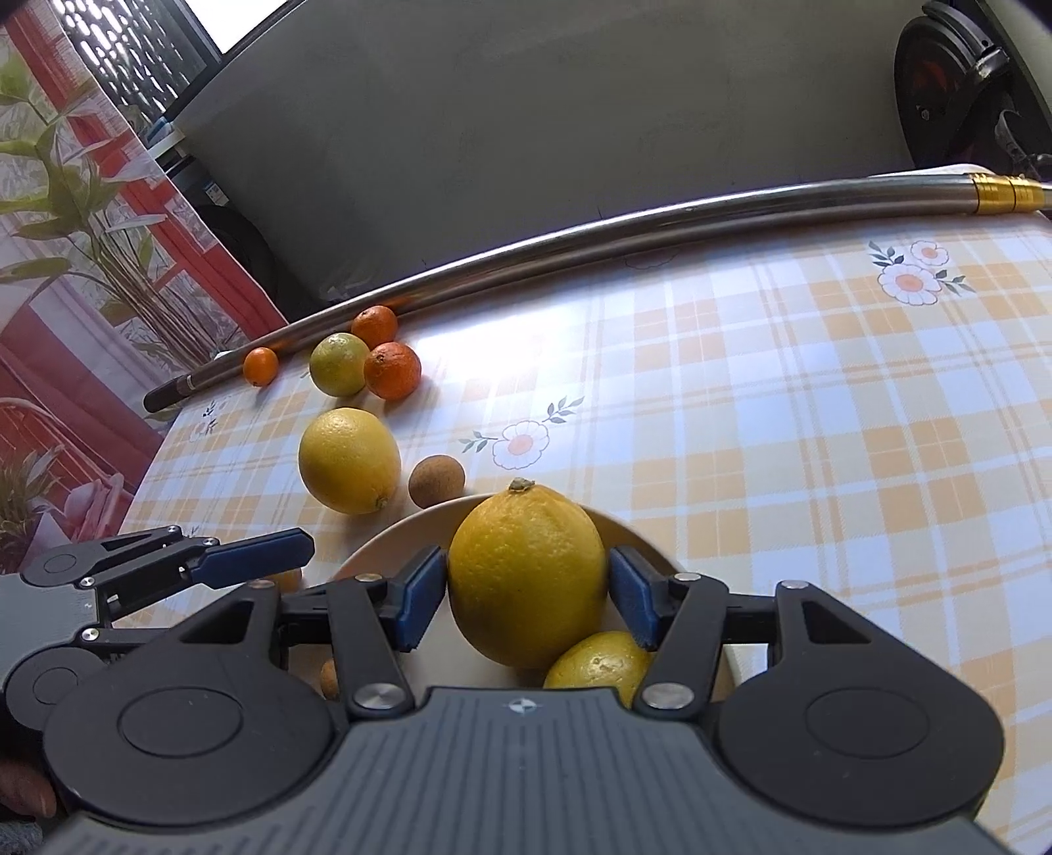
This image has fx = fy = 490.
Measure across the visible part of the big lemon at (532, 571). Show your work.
True size ≈ 4.5 cm
Opposite edges: (458, 625), (594, 526)
Size in the image = √((594 - 458)² + (625 - 526)²) = 168 px
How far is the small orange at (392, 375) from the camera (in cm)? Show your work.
True size ≈ 3.8 cm
Opposite edges: (392, 342), (392, 400)
Size in the image = 400 - 342 = 58 px
Distance from the camera = focal length · true size / size in the image = 490 · 3.8 / 58 = 32.1 cm
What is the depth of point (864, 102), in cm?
81.1
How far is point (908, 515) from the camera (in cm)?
14.4
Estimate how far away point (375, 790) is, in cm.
3.9
